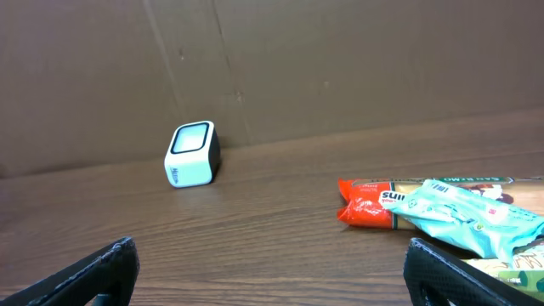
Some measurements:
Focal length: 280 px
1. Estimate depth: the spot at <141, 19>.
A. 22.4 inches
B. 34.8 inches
A. 22.4 inches
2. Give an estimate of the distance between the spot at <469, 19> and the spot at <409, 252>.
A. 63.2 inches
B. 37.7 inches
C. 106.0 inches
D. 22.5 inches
D. 22.5 inches
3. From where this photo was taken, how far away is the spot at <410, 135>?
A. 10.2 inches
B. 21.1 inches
B. 21.1 inches
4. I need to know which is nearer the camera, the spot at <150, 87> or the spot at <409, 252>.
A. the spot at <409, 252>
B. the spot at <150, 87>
A. the spot at <409, 252>
